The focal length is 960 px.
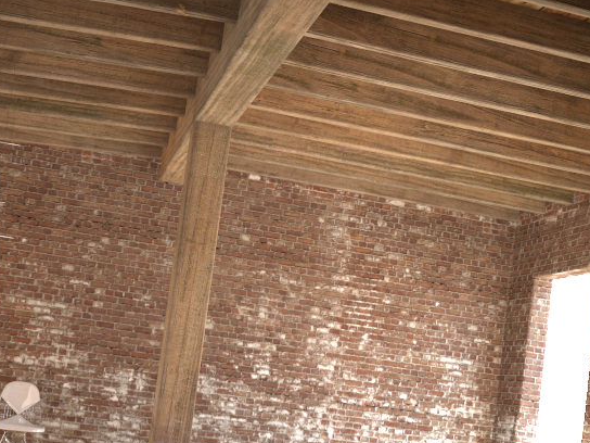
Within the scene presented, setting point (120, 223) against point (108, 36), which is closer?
point (108, 36)

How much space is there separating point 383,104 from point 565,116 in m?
1.39

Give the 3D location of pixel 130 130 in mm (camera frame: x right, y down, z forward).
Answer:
(-1607, -870, 9521)

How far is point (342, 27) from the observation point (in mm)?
6397

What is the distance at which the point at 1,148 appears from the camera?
9812 mm

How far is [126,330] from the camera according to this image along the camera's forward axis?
985 centimetres

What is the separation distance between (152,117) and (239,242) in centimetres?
188

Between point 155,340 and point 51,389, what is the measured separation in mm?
1160

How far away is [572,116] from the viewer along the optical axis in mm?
7417

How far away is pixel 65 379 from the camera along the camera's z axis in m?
9.62

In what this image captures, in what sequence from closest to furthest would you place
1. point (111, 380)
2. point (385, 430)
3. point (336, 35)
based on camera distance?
1. point (336, 35)
2. point (111, 380)
3. point (385, 430)

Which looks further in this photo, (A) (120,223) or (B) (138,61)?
(A) (120,223)

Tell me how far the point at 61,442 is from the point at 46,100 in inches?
133

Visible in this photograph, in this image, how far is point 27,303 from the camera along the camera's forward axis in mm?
9643

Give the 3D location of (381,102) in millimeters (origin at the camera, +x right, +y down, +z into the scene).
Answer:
(672, -920, 7674)

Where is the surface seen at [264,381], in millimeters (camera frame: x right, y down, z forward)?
(-326, 1710, 10133)

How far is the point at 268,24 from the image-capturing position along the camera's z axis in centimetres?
556

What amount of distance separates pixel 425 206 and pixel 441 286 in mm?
913

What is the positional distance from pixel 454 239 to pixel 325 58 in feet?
14.7

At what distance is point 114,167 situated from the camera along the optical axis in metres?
10.1

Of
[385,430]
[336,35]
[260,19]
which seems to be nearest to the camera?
[260,19]

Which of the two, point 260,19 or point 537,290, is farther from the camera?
point 537,290

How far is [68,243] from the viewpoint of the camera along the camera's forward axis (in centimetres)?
984
